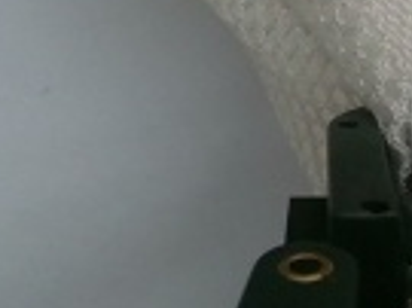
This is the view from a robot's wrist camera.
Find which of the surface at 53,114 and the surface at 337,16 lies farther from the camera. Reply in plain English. It would be the surface at 53,114.
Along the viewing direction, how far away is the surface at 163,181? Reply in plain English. Its depth is about 0.167 m.
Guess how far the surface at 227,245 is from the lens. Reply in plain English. The camera is 0.159 m from the surface at 227,245.
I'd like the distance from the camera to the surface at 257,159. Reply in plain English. It's about 0.168 m away.
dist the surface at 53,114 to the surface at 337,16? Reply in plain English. Just about 0.086 m.
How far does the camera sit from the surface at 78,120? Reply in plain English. That's 0.176 m.
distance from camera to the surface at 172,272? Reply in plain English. Roughly 0.157 m.
